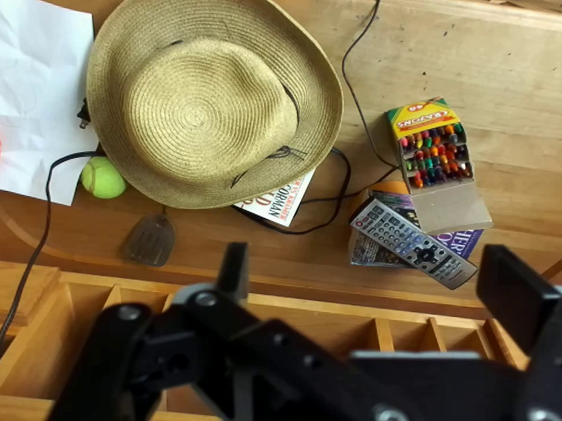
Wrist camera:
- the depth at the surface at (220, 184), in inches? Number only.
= 22.2
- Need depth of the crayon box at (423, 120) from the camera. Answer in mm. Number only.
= 521
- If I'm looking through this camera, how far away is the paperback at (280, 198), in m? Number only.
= 0.605
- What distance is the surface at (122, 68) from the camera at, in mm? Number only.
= 535
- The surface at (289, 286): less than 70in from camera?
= yep
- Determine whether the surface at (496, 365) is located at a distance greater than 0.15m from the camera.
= nope
